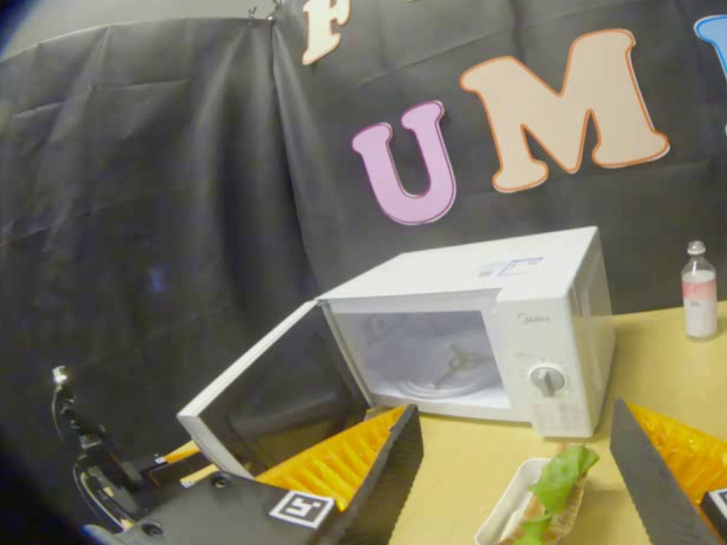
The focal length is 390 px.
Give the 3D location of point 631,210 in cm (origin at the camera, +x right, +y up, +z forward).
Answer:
(48.4, 13.2, 55.8)

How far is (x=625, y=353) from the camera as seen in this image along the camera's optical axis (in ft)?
1.699

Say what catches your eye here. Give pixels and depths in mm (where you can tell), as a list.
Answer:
- small bottle [698,292]: 418 mm
- small white tray [500,540]
- microwave oven [509,333]: 393 mm

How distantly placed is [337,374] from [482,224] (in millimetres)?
469

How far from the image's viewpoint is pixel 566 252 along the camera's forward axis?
0.458 m

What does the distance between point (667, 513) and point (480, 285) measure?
1.309 feet

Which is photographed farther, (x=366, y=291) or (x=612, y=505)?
(x=366, y=291)

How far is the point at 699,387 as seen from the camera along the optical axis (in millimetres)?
348

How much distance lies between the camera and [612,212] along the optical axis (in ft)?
1.917

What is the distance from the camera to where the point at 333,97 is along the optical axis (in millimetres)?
976

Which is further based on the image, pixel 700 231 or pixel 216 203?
pixel 216 203

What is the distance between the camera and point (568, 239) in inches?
20.46

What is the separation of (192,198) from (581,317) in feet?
3.596

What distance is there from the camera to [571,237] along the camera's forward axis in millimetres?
530

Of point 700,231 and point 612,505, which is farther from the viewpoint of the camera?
point 700,231

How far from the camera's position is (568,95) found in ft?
1.830

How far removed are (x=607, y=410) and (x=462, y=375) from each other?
0.256 meters

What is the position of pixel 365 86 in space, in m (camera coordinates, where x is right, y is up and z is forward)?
(-0.037, 0.541, 0.888)
